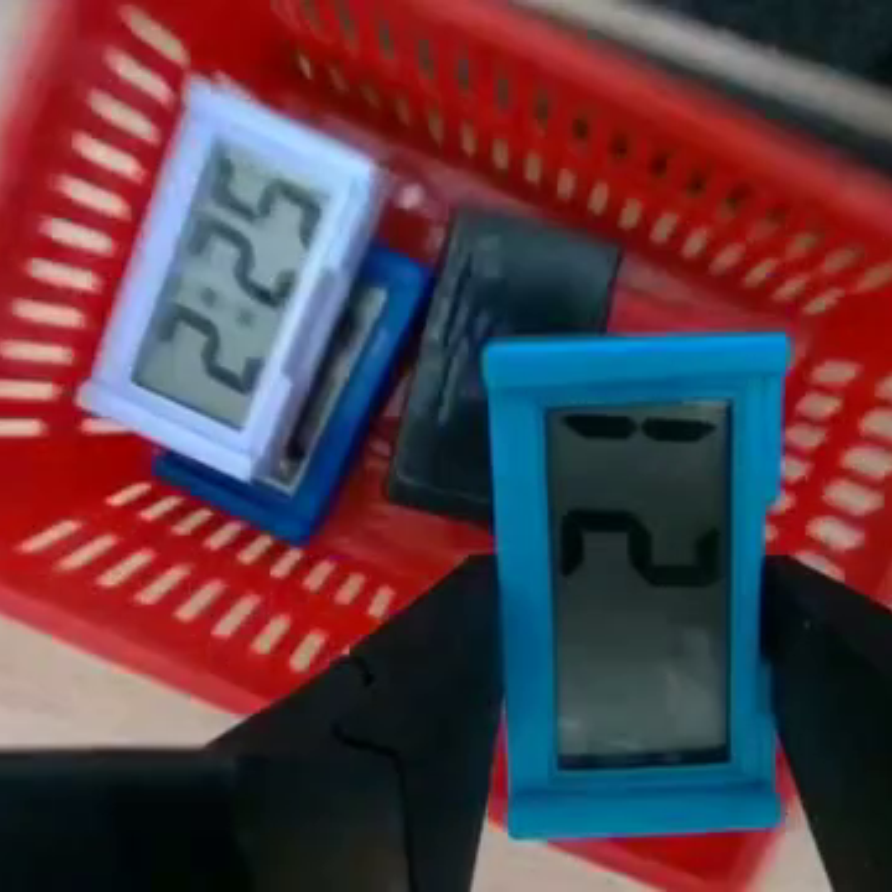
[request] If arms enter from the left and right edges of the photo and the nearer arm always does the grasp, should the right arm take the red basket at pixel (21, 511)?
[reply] no
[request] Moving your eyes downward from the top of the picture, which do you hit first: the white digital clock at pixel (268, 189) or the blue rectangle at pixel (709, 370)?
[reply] the white digital clock
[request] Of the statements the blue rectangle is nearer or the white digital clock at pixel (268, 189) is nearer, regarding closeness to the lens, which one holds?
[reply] the blue rectangle is nearer
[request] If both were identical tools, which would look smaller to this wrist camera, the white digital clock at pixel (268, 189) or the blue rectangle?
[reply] the white digital clock
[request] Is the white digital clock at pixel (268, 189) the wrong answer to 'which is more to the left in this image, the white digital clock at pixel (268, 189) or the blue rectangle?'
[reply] no
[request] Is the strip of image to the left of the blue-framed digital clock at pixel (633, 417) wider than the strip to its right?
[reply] yes
